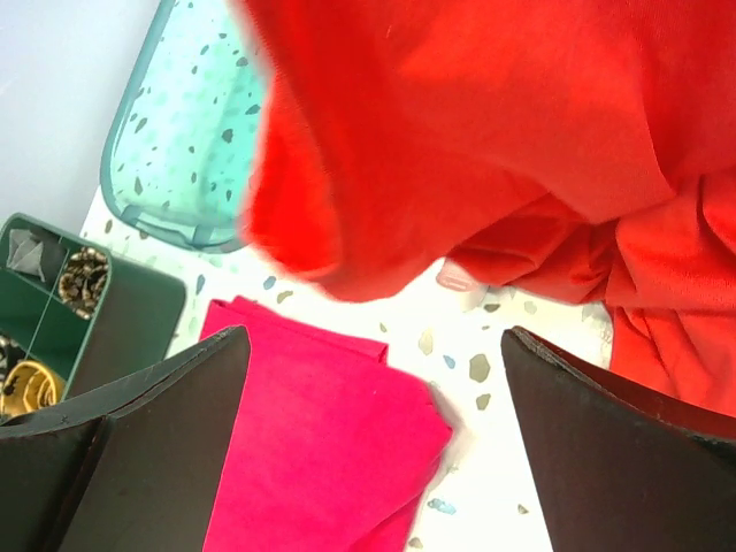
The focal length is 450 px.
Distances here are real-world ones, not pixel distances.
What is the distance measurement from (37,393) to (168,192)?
238mm

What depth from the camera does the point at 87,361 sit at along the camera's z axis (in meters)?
0.37

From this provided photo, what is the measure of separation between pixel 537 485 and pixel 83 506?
103 mm

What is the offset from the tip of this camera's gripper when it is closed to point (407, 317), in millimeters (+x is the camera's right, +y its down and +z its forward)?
(23, 7, 174)

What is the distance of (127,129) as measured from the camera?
57.6 centimetres

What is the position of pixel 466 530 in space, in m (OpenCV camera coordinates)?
(0.054, 0.150, 0.272)

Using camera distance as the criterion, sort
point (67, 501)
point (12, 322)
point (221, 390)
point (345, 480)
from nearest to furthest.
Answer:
point (67, 501)
point (221, 390)
point (345, 480)
point (12, 322)

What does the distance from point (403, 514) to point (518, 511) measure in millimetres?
70

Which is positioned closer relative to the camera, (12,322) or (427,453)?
(427,453)

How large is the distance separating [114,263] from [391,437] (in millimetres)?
269

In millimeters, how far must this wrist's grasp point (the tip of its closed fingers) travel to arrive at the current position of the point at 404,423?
158

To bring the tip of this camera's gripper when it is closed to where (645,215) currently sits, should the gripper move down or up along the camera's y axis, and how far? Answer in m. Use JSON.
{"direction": "up", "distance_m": 0.046}

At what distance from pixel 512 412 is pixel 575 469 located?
0.19m

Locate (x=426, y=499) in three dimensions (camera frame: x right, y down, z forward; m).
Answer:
(0.031, 0.139, 0.288)

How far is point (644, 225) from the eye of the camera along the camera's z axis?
186 millimetres

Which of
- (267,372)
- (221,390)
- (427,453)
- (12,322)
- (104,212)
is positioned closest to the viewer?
(221,390)

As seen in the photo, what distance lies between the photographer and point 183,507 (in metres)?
0.10

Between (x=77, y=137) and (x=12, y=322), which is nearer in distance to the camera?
(x=12, y=322)

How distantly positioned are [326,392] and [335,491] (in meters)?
0.07

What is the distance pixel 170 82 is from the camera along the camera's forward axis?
1.815 ft

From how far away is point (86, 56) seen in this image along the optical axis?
55.7 centimetres

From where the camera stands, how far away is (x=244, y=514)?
336 millimetres

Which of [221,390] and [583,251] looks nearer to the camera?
[221,390]

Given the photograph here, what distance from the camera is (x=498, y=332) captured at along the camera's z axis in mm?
291

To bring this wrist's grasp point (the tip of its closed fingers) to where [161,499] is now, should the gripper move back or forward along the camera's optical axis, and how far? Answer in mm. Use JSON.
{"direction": "back", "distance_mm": 59}

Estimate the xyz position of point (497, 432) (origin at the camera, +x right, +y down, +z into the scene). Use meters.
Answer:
(0.074, 0.092, 0.277)

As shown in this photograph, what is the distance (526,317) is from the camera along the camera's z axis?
0.934 ft
